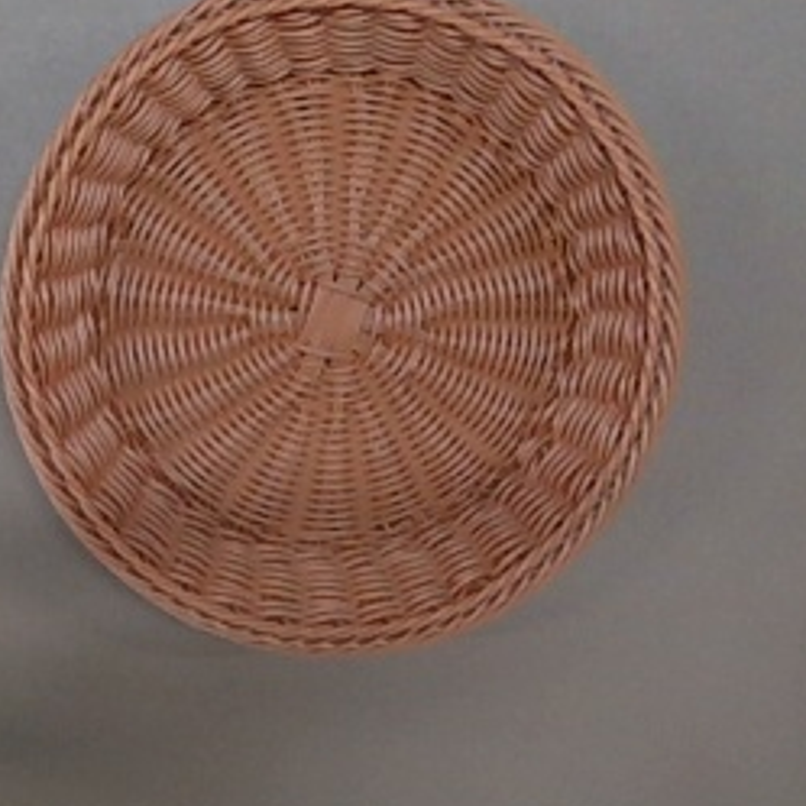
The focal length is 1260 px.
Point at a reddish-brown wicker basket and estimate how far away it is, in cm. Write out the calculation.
Pixel: (341, 302)
Opposite edges: (186, 619), (495, 0)
Size in the image = √((495 − 186)² + (619 − 0)²) = 692 px
Physical size ≈ 29.2 cm
Distance = focal length × physical size / size in the image = 1260 × 29.2 / 692 = 53.2 cm
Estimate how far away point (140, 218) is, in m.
0.566
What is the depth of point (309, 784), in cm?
64.4
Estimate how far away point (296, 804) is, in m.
0.646
